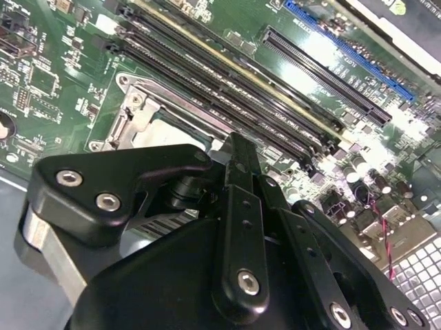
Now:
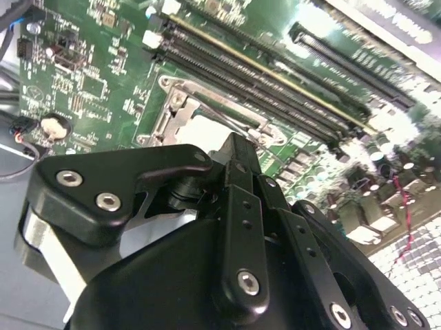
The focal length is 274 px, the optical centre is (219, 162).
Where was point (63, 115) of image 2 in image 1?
[6, 112]
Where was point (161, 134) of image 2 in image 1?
[116, 140]
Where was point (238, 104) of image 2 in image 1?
[203, 111]
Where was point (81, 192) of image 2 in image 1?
on the gripper
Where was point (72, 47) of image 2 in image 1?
[20, 33]
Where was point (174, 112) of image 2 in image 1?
[132, 115]
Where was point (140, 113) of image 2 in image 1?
[94, 115]
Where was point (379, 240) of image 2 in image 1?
hidden
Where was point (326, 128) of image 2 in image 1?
[299, 143]
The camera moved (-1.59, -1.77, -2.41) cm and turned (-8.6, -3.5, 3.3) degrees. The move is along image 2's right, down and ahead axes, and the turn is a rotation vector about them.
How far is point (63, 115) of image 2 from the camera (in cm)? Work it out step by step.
Same point in image 1: (6, 112)
Lens distortion: small
With the camera's turn undone = (6, 112) rotated by (8.6, 3.5, -3.3) degrees = (21, 83)
Shift in x = 21 − 63 = -42 px
Pixels from centre = 21 − 219 = -198 px
Depth = (focal length × move right − pixels from centre × move ahead) / shift = (274 × (-1.59) − (-198) × (-2.41)) / (-42) = (-435.66 − 477.18) / (-42) = -912.84 / (-42) = 21.7 cm
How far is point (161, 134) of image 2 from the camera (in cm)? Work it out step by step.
Same point in image 1: (116, 140)
Lens distortion: small
With the camera's turn undone = (116, 140) rotated by (8.6, 3.5, -3.3) degrees = (130, 104)
Shift in x = 130 − 161 = -31 px
Pixels from centre = 130 − 219 = -89 px
Depth = (focal length × move right − pixels from centre × move ahead) / shift = (274 × (-1.59) − (-89) × (-2.41)) / (-31) = (-435.66 − 214.49) / (-31) = -650.15 / (-31) = 21.0 cm
